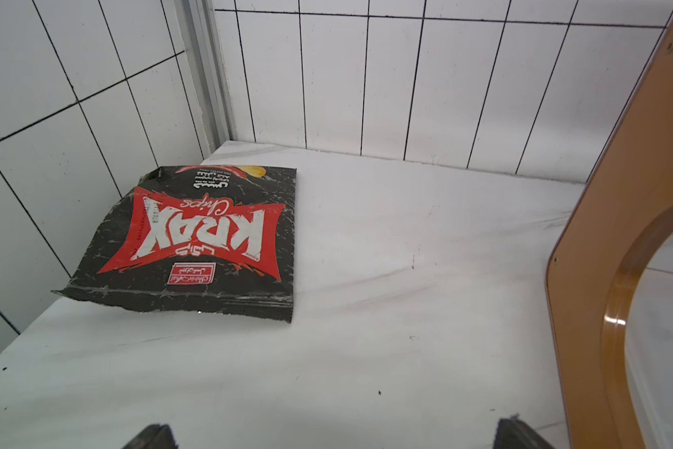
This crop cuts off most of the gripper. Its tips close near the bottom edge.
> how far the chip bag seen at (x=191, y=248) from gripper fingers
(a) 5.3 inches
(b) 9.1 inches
b
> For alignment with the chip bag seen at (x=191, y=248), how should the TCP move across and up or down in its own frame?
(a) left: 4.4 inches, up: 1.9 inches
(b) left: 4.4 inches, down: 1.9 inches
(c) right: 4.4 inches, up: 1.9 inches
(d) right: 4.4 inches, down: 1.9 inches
b
